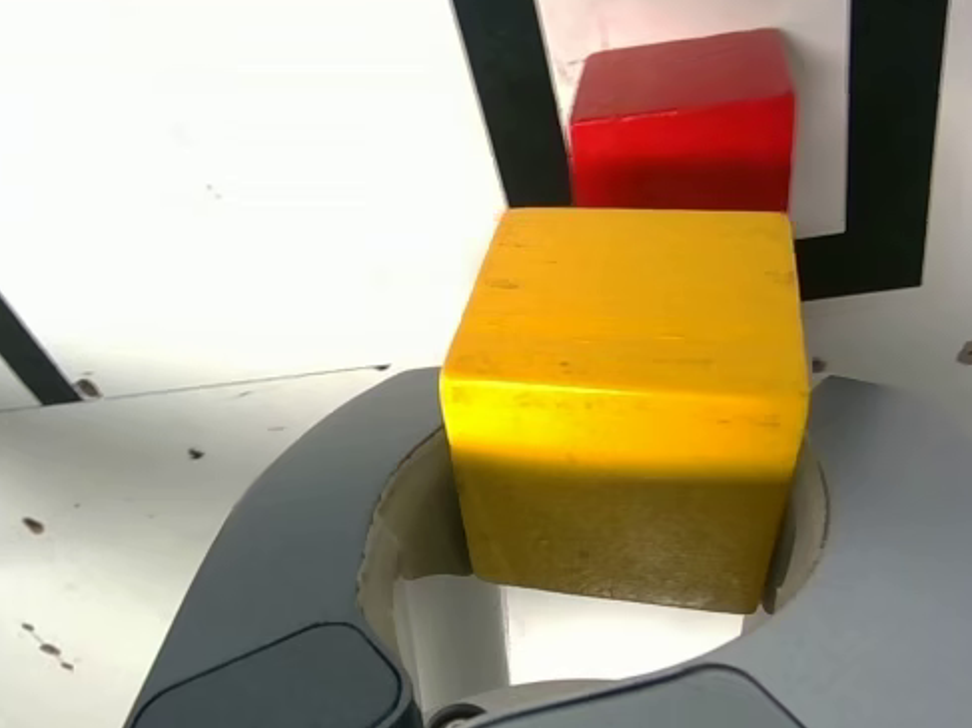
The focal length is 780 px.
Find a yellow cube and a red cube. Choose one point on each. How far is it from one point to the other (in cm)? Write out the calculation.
Yellow cube: pixel (623, 379), depth ≈ 8.6 cm
Red cube: pixel (681, 124), depth ≈ 13.7 cm
Offset across the image ≈ 5.3 cm
Depth offset = 13.7 - 8.6 = 5.1 cm
Total distance = √(offset across the image² + depth offset²) = √(5.3² + 5.1²) = 7.4 cm
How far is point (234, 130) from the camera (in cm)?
19.6
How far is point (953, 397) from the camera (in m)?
0.212
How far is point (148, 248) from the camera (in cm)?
22.5
